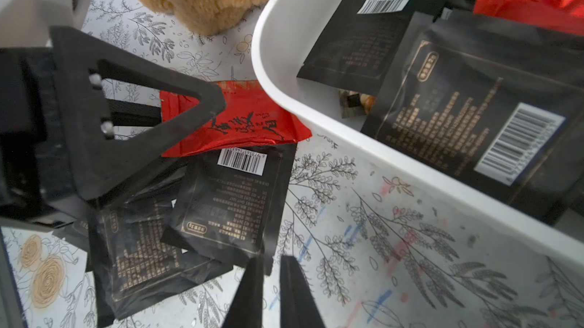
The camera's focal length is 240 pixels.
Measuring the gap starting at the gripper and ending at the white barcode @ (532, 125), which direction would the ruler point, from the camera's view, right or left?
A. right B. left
A. right
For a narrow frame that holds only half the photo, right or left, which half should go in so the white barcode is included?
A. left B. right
B. right
